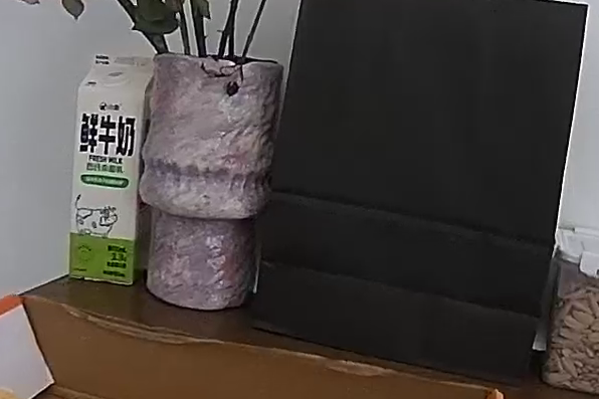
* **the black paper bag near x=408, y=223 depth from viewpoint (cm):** 63.6
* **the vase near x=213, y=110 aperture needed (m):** 0.120
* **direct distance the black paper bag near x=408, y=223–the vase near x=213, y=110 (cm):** 20.0
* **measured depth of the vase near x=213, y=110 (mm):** 659
